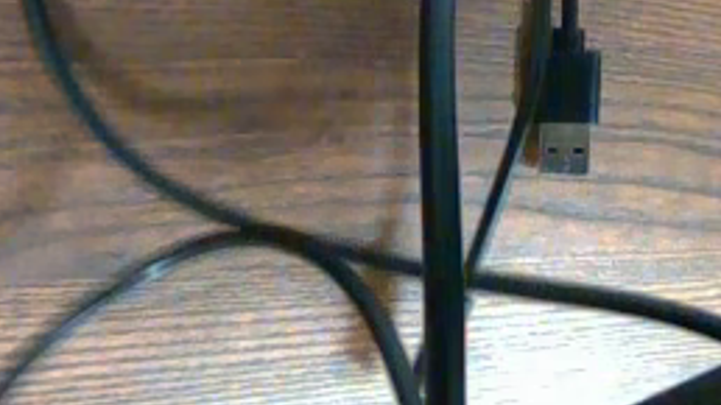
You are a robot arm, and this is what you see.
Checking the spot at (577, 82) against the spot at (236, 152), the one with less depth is the spot at (236, 152).
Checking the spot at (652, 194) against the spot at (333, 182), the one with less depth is the spot at (333, 182).
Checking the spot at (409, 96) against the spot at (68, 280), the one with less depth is the spot at (68, 280).
